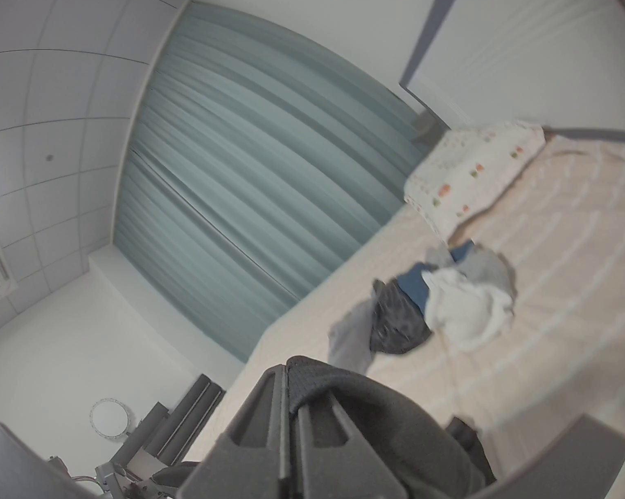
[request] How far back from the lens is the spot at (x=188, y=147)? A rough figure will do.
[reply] Around 158 cm.
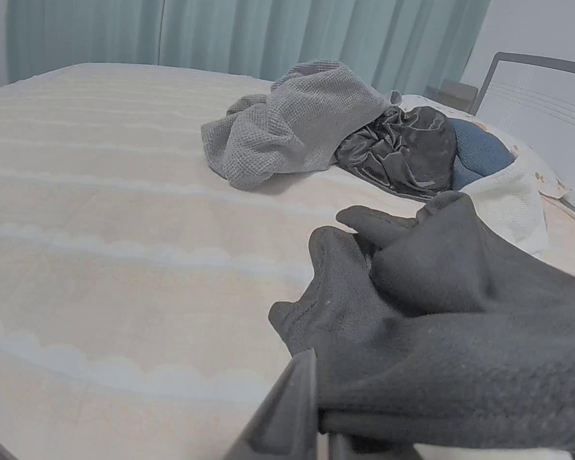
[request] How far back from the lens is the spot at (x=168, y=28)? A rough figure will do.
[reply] Around 108 cm.
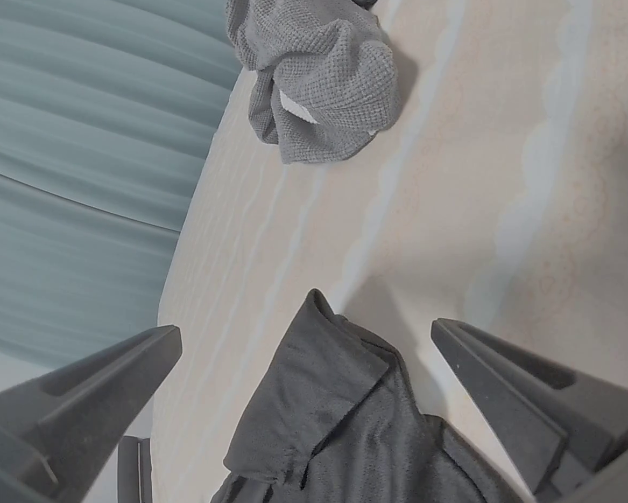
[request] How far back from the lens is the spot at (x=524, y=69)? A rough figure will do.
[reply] Around 9 cm.
